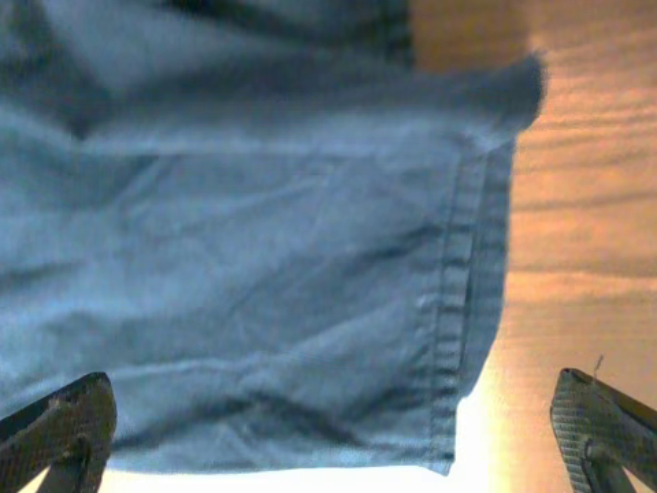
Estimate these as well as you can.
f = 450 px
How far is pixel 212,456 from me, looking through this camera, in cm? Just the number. 24.5
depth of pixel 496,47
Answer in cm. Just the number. 18.0
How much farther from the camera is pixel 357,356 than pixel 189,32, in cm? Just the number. 4.4
